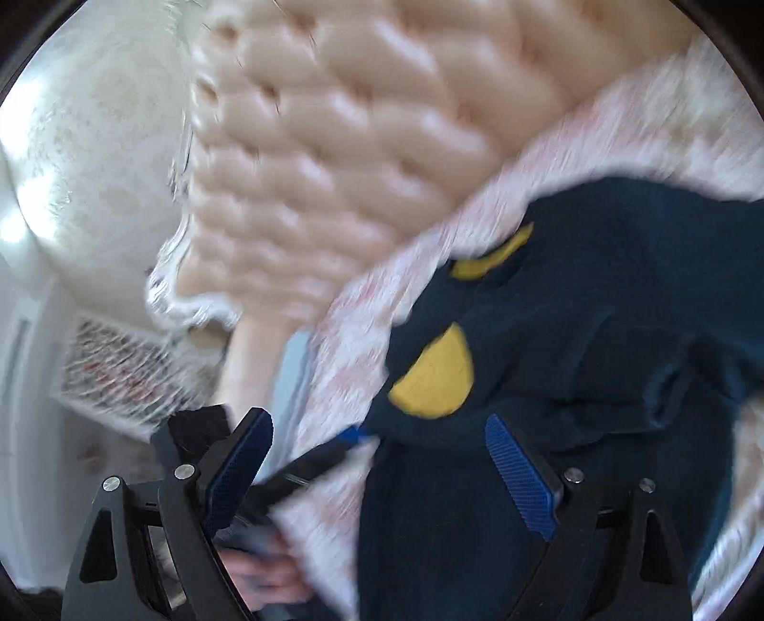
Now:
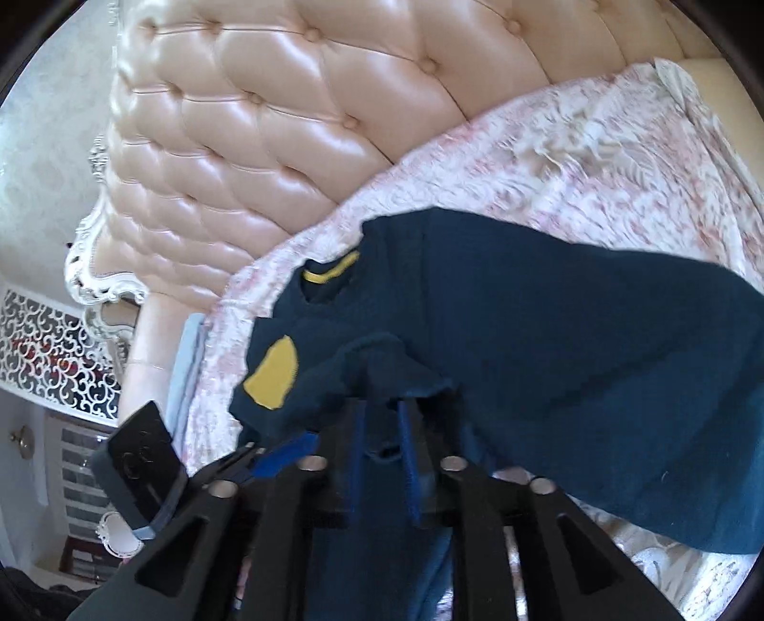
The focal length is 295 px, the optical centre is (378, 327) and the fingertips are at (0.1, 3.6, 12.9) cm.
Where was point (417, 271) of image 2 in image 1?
[620, 235]
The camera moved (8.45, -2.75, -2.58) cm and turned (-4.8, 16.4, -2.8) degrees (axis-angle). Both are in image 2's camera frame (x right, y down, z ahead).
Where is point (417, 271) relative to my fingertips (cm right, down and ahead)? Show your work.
Match in image 1: (620, 235)
Lens distortion: too large to triangulate
Depth ≈ 18.7 cm
Right of the camera = (x - centre x) * depth / focal length = (417 - 378) * 18.7 / 295 = 2.5 cm
Down from the camera = (y - centre y) * depth / focal length = (271 - 327) * 18.7 / 295 = -3.5 cm
From the fingertips = (right, down, depth) - fingertips = (2.5, -3.5, 18.7) - (0.1, 3.6, 12.9) = (2.4, -7.1, 5.8) cm
Between the fingers? no
